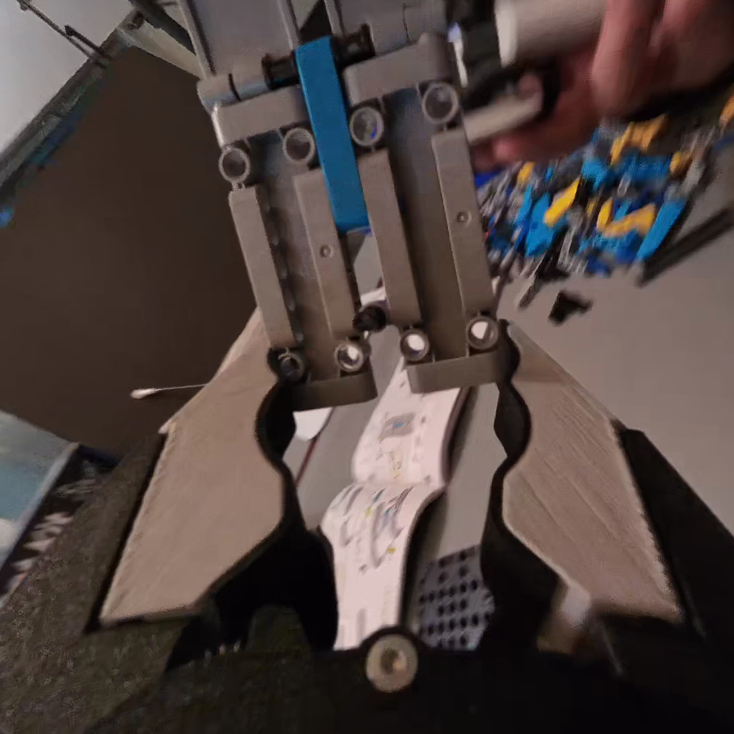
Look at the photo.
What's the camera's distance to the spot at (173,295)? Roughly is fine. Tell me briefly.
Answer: Roughly 53 centimeters.
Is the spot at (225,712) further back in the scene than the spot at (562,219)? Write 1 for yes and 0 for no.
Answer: 0
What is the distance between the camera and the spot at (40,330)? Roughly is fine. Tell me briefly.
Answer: 51 centimeters.
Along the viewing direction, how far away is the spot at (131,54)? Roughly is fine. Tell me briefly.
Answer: Roughly 58 centimeters.
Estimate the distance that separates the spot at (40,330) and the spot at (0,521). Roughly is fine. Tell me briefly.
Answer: Straight line: 391 centimeters.
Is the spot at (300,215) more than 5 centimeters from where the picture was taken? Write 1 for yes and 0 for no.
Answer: 1
